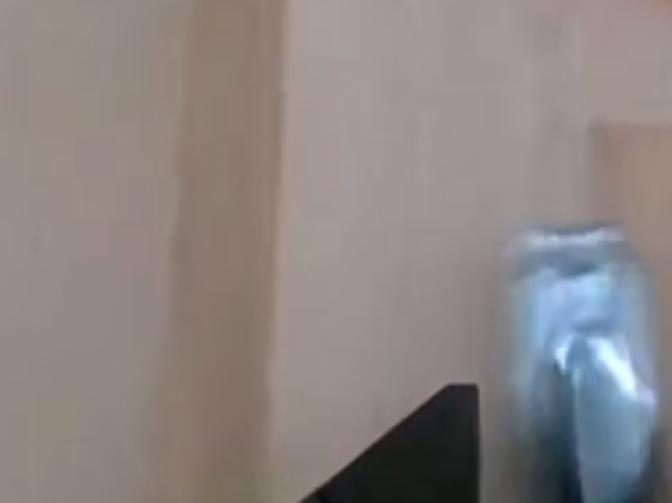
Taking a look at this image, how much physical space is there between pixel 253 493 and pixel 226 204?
0.042m

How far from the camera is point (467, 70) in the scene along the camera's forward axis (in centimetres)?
13.8

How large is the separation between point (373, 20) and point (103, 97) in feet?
0.141

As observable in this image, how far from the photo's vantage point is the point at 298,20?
143 millimetres

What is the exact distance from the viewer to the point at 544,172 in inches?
5.09

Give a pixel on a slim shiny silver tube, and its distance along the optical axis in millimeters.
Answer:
(576, 421), 104 millimeters

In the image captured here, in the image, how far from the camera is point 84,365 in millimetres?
123

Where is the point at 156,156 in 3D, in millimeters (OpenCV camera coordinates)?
(-25, -14, 135)

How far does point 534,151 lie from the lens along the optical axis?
0.131 m

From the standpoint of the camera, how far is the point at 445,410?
0.096 m

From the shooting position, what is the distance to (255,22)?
0.143 meters

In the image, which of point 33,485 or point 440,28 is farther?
point 440,28

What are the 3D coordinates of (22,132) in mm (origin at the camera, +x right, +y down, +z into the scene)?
(-44, -17, 138)

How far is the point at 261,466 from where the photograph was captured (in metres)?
0.115

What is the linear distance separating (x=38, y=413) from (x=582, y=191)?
0.081 m

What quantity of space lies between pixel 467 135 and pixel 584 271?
0.103 feet
